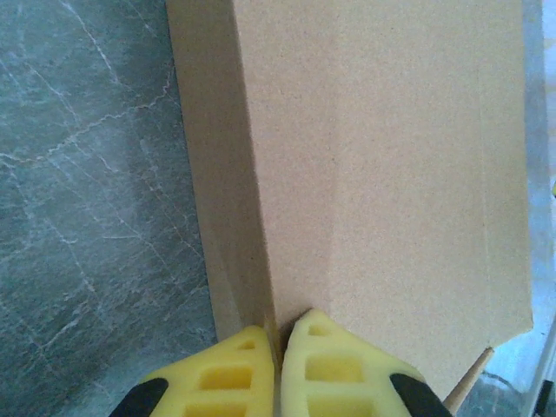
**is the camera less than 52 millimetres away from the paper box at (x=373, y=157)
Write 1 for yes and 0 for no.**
0

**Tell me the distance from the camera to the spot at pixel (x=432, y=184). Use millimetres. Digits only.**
134

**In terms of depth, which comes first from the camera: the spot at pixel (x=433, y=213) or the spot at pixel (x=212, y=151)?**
spot at pixel (x=212, y=151)

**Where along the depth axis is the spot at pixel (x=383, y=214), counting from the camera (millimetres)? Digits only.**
114

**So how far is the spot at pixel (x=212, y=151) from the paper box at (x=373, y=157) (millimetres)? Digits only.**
51

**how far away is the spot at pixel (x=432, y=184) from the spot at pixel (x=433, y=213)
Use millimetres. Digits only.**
12

